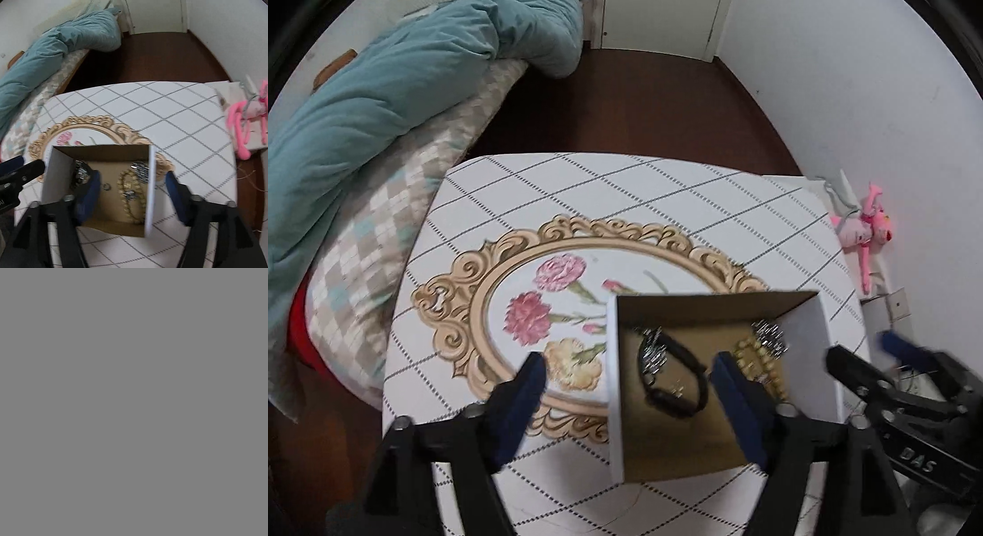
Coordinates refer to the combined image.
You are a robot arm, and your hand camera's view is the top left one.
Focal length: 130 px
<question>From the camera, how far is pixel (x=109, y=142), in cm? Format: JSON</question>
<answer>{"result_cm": 25.8}</answer>
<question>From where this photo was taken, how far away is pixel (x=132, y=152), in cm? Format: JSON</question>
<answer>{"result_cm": 19.3}</answer>
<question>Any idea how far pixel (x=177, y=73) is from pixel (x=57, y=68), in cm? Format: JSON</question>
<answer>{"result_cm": 92.8}</answer>
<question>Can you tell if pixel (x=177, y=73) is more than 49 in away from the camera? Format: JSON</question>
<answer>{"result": false}</answer>
